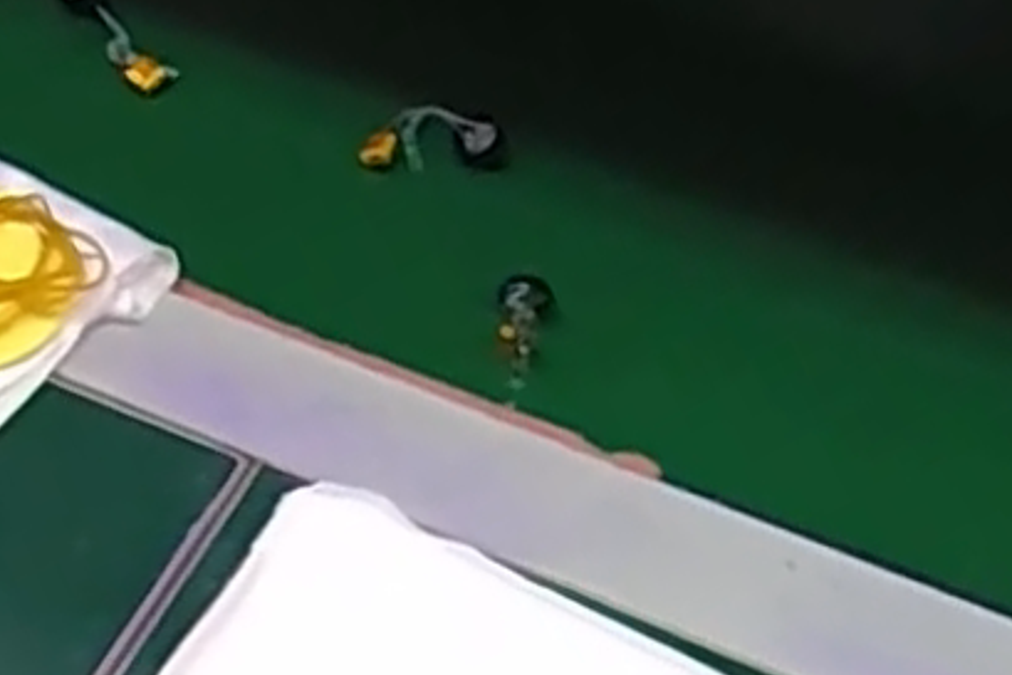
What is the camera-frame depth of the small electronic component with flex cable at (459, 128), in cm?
48.4
